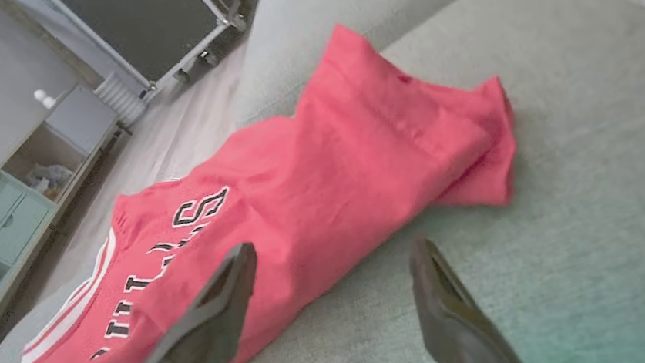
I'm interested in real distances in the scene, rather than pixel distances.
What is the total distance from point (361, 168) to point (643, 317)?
0.09 metres

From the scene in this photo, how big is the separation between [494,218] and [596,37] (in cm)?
10.0

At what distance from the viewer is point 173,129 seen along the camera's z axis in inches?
89.52

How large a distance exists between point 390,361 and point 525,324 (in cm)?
4.5

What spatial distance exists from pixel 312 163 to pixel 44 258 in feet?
9.06

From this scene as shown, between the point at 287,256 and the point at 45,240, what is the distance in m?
2.88

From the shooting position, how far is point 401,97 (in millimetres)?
145

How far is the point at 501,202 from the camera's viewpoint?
13.4 cm

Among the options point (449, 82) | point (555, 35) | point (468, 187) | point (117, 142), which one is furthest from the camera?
point (117, 142)

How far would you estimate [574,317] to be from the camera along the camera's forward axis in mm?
101

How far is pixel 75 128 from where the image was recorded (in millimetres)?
2516

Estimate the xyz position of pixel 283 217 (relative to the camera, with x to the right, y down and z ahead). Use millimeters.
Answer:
(-14, 13, 138)

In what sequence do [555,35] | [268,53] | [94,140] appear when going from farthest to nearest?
[94,140], [268,53], [555,35]

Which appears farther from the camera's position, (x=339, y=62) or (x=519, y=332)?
(x=339, y=62)

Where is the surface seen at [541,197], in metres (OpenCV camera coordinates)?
(0.077, 0.006, 0.132)

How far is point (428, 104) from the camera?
0.14m

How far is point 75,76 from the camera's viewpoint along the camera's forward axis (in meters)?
3.16

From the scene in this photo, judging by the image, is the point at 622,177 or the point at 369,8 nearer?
the point at 622,177

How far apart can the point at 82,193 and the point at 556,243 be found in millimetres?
3176

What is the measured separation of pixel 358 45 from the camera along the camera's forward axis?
0.16m

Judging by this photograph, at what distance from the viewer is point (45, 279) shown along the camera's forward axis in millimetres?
1994

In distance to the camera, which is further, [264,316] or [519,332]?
[264,316]

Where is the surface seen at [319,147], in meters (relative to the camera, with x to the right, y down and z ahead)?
(-0.001, -0.013, 0.150)
